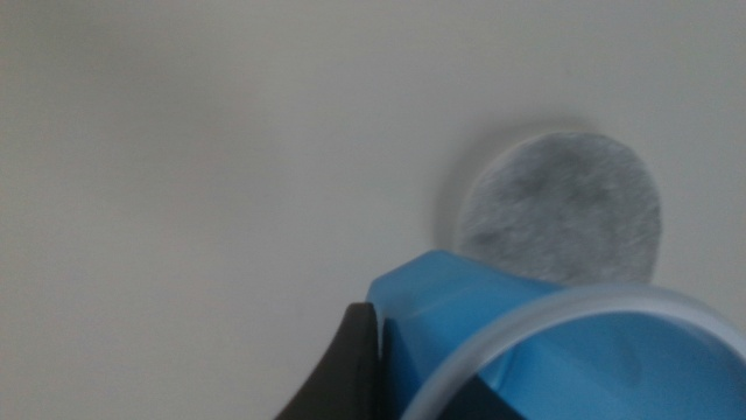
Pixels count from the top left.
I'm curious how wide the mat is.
8.3 centimetres
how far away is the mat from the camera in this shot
21.1 centimetres
